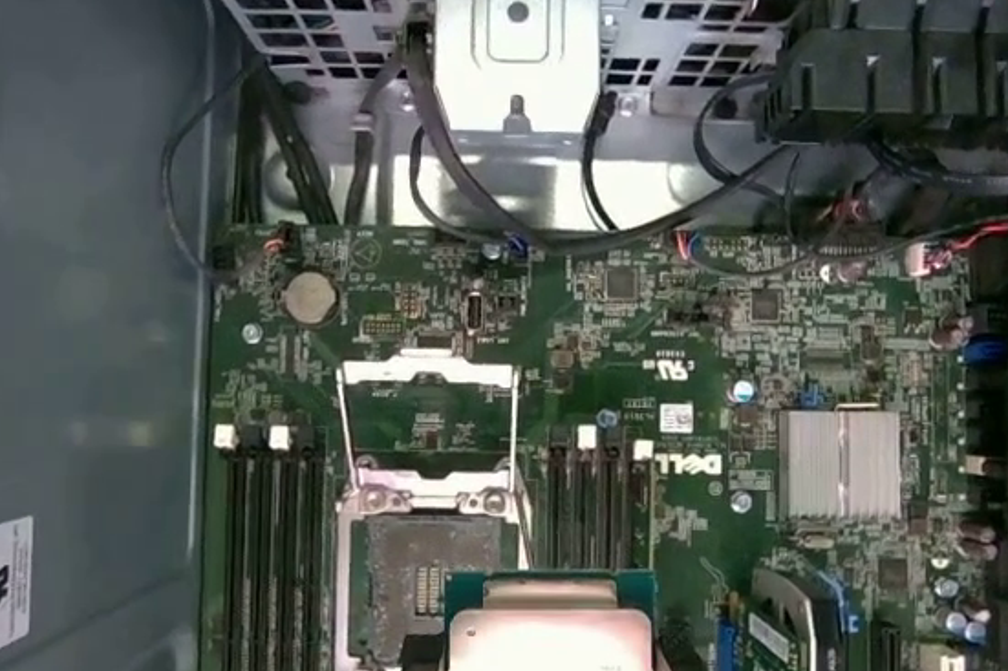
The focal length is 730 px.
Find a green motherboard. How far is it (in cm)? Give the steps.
Pixel: (745, 439)
Edges: (206, 482), (962, 492)
Size in the image = √((962 − 206)² + (492 − 482)²) = 756 px
Actual size ≈ 30.0 cm
Distance from the camera = focal length × actual size ÷ size in the image = 730 × 30.0 ÷ 756 = 29.0 cm
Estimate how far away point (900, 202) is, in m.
0.290
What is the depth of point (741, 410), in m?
0.286
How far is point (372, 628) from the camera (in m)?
0.280
